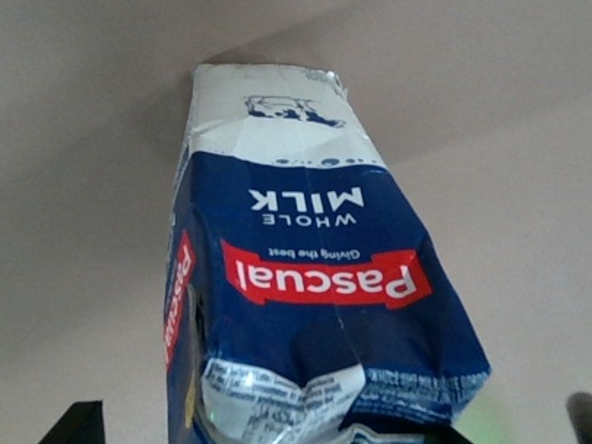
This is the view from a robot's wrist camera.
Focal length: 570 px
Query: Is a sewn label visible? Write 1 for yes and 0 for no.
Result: 0
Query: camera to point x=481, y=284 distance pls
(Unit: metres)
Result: approximately 0.390 metres
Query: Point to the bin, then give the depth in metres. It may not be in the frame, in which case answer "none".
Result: none
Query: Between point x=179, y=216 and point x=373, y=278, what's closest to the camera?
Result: point x=373, y=278
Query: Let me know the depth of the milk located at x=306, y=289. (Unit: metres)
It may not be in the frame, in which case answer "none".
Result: approximately 0.143 metres
